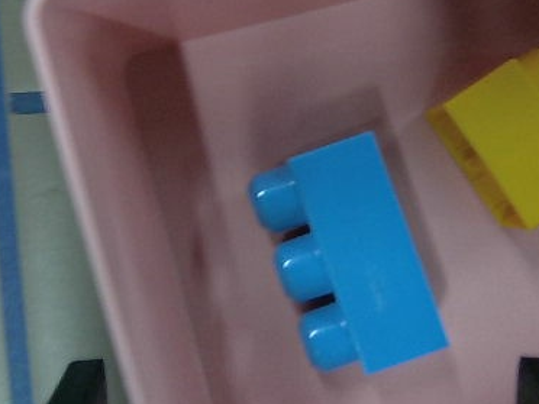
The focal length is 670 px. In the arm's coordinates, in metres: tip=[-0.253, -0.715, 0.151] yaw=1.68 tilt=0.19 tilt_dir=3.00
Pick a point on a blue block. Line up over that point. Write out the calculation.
Blue block: pixel (362, 272)
Spot straight below the gripper: (282, 281)
Error right in the image ≈ 0.033 m
Error up in the image ≈ 0.003 m
Image right, in the arm's axes = (cos(yaw), sin(yaw)) = (cos(1.68), sin(1.68)) = (-0.109, 0.994)
Image up, in the arm's axes = (-sin(yaw), cos(yaw)) = (-0.994, -0.109)
Move = error right × image right + error up × image up = 0.033 × (-0.109, 0.994) + 0.003 × (-0.994, -0.109) = (-0.007, 0.032) m
Target = tip + move = (-0.253, -0.715) + (-0.007, 0.032) = (-0.260, -0.683) m
Distance to move = √((-0.007)² + 0.032²) = 0.033 m
Already lined up (within 0.02 m)? 0.033 ≥ 0.02, so no
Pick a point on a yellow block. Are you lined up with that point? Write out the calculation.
Yellow block: pixel (522, 141)
Spot straight below the gripper: (282, 281)
Error right in the image ≈ 0.101 m
Error up in the image ≈ 0.056 m
Image right, in the arm's axes = (cos(yaw), sin(yaw)) = (cos(1.68), sin(1.68)) = (-0.109, 0.994)
Image up, in the arm's axes = (-sin(yaw), cos(yaw)) = (-0.994, -0.109)
Move = error right × image right + error up × image up = 0.101 × (-0.109, 0.994) + 0.056 × (-0.994, -0.109) = (-0.067, 0.094) m
Target = tip + move = (-0.253, -0.715) + (-0.067, 0.094) = (-0.320, -0.621) m
Distance to move = √((-0.067)² + 0.094²) = 0.115 m
Lined up (within 0.02 m)? 0.115 ≥ 0.02, so no
